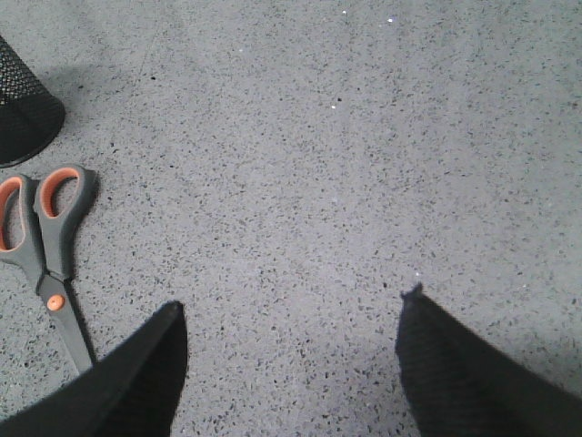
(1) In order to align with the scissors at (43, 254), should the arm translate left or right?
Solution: Left, no doubt.
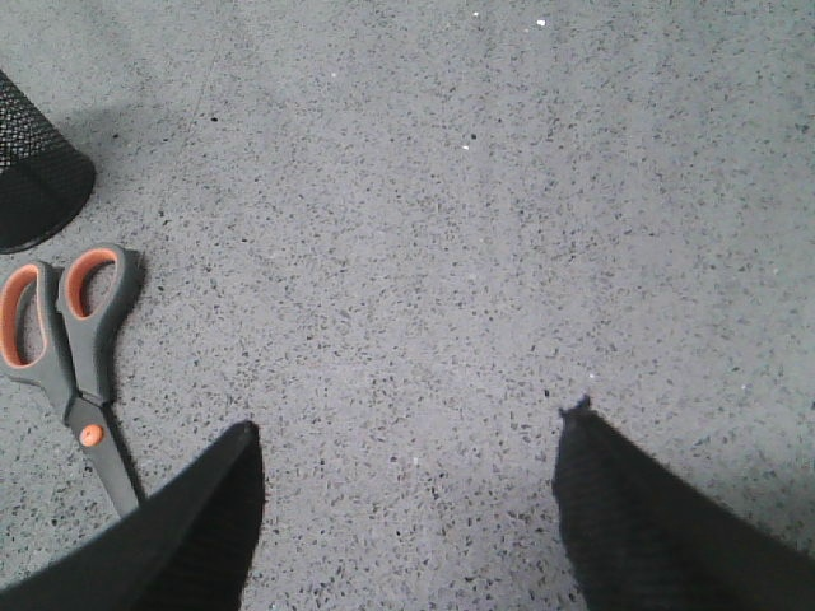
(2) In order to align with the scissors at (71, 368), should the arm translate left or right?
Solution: Left, no doubt.
